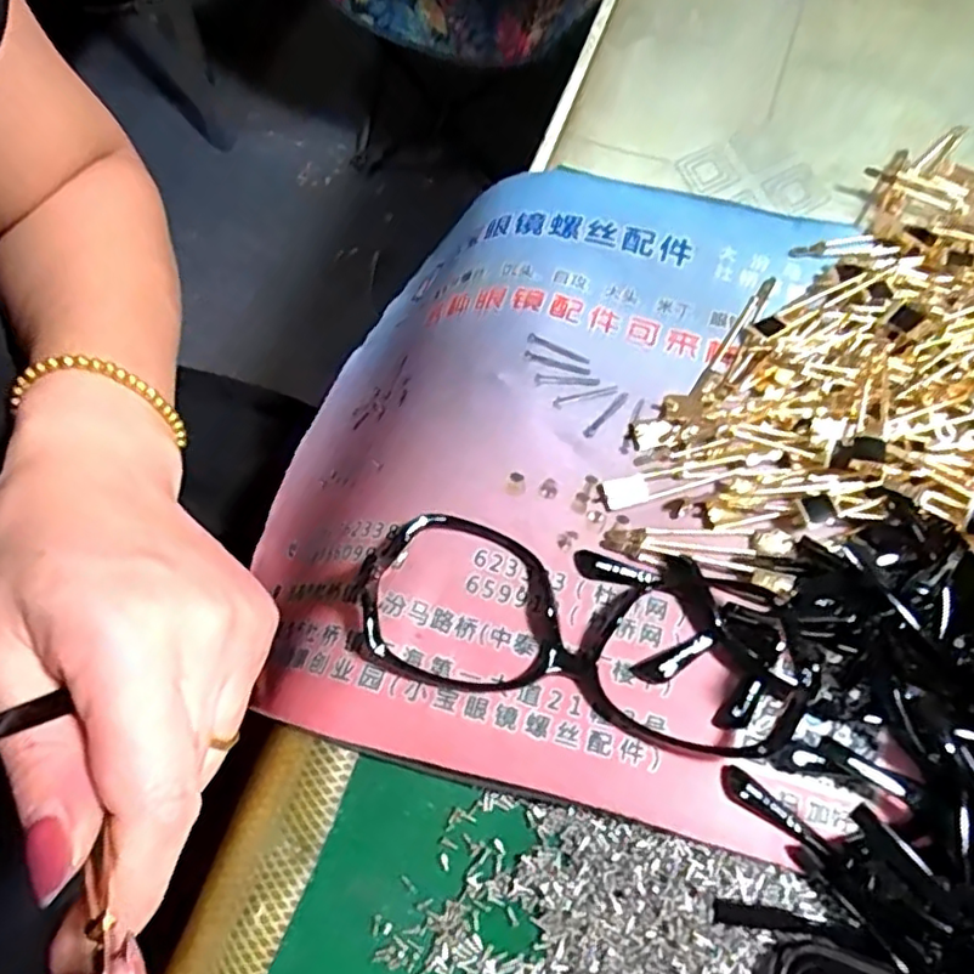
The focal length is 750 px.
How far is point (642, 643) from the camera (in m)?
0.233
